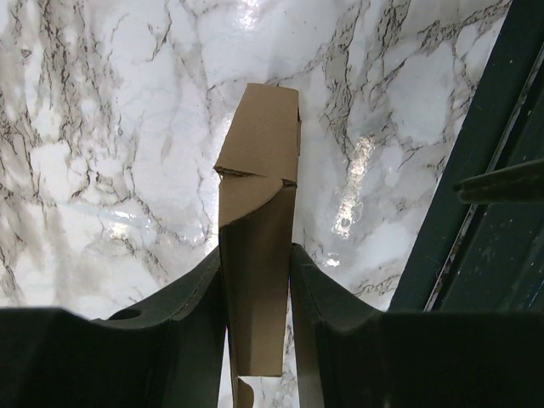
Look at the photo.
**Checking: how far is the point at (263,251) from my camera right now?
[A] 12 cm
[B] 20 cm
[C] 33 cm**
A

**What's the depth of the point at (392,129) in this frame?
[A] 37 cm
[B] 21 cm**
B

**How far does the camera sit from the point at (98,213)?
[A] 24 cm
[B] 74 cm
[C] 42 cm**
A

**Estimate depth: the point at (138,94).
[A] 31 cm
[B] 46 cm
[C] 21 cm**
C

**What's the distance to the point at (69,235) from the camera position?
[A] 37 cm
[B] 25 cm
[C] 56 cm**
B

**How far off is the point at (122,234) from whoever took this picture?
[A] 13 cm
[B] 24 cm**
B

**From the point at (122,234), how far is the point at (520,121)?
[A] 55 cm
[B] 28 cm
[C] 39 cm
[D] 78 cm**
B

